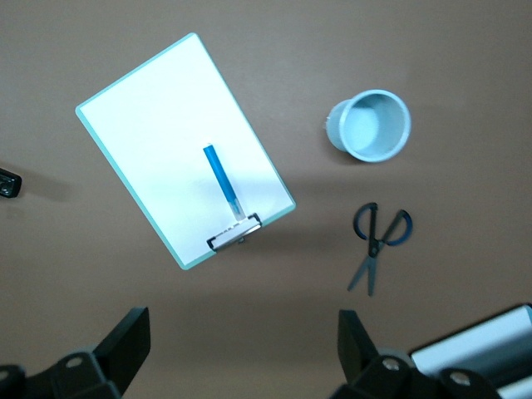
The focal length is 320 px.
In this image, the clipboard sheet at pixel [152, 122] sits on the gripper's left.
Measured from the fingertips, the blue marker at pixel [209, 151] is thirty-six centimetres away.
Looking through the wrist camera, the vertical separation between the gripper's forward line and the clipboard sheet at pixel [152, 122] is fourteen centimetres up.
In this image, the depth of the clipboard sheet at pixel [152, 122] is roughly fifty centimetres.
